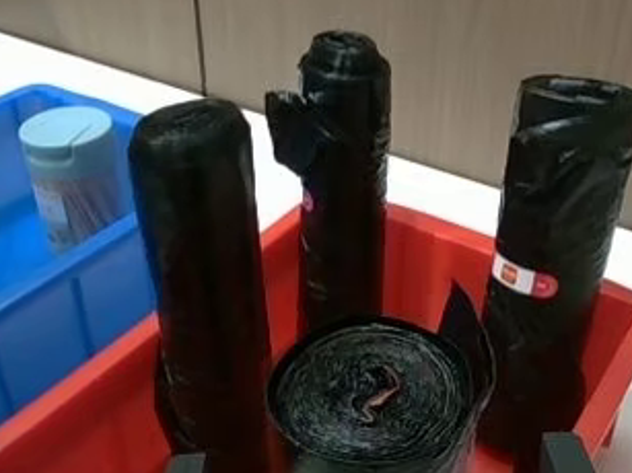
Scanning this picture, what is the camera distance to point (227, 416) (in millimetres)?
314

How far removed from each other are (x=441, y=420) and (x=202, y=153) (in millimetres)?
133

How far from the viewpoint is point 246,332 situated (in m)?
0.300

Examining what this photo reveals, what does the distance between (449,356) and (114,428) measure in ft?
0.618

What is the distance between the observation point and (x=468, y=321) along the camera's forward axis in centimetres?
18.2

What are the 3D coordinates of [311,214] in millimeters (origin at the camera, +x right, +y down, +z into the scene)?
(-1, -10, 363)

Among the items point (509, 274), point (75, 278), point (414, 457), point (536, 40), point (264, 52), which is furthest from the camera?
point (264, 52)

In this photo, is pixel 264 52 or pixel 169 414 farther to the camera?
pixel 264 52

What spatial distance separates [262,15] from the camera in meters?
0.598

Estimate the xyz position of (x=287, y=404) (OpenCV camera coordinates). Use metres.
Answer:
(-0.006, 0.034, 0.168)

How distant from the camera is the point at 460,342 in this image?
0.581 ft

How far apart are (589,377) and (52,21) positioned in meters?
0.587

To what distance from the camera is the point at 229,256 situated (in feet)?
0.920

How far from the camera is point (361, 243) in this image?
367 mm

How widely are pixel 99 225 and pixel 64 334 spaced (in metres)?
0.098

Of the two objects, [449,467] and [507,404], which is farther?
[507,404]

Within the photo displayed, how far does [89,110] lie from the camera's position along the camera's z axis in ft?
1.494

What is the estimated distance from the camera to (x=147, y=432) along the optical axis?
33.8 cm

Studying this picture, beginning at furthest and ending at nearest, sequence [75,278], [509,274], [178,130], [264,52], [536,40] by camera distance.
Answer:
[264,52] > [536,40] > [75,278] > [509,274] > [178,130]

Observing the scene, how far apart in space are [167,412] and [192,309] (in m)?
0.060

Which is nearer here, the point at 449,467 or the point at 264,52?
the point at 449,467

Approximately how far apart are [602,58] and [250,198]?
28.0cm

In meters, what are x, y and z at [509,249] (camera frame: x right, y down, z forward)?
(0.075, 0.005, 0.310)
